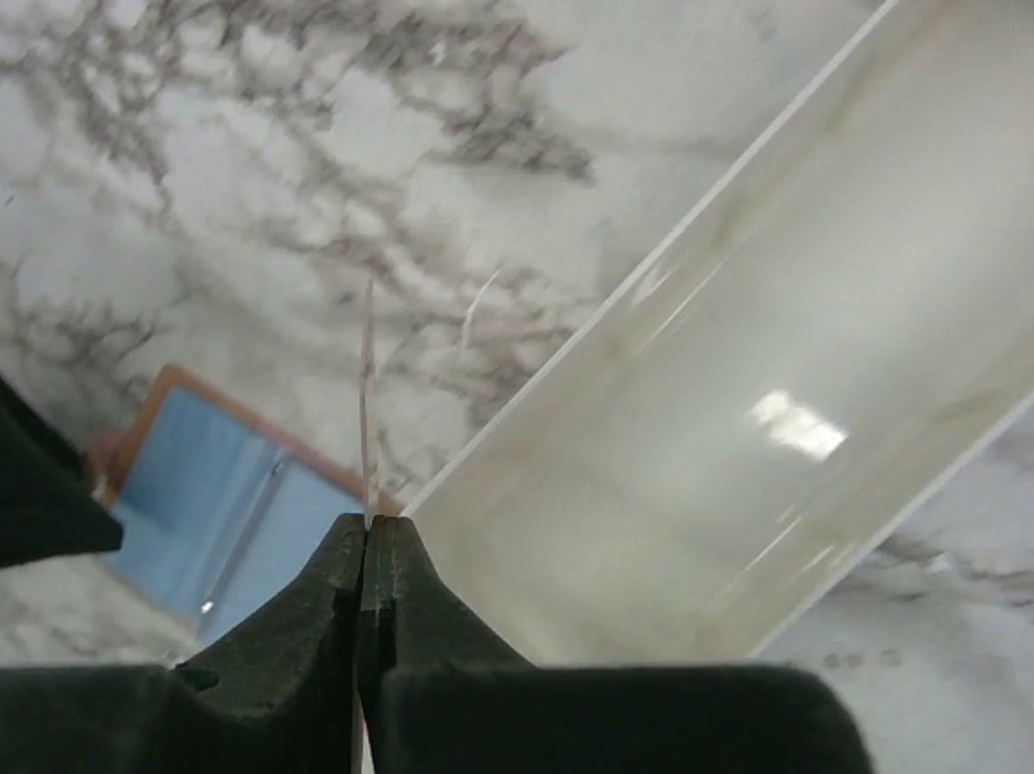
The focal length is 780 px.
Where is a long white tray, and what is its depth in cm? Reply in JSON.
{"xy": [918, 251], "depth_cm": 27.0}
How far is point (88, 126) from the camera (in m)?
0.39
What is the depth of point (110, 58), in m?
0.39
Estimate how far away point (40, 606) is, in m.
0.40
